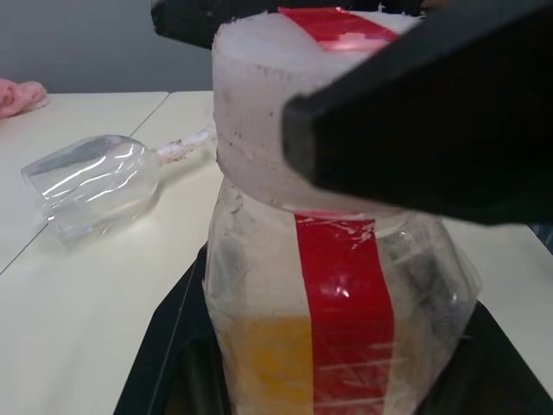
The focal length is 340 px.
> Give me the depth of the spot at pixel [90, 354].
7.4 inches.
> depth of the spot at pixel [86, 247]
10.1 inches.
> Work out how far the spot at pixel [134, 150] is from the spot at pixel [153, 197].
2.0 inches.
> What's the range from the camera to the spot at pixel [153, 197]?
12.0 inches.
